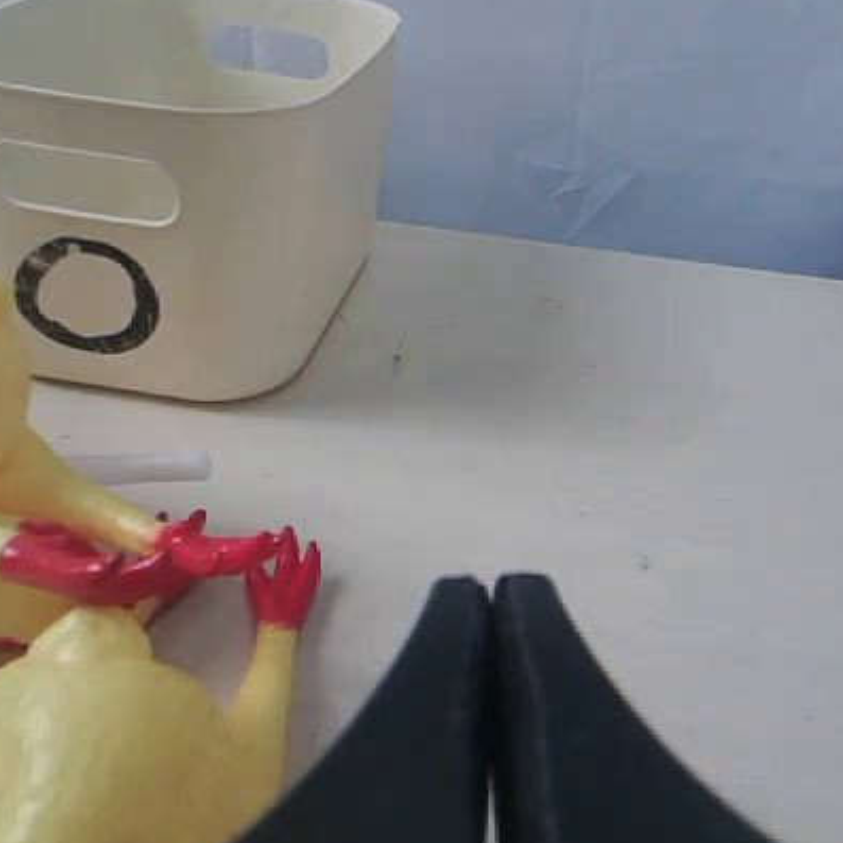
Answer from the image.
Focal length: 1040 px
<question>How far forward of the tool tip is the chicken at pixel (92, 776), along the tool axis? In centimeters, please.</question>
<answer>About 8.5 cm</answer>
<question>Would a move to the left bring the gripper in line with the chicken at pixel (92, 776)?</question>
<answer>Yes</answer>
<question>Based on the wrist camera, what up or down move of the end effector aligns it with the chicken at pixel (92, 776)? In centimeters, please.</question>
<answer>9.1 cm down</answer>
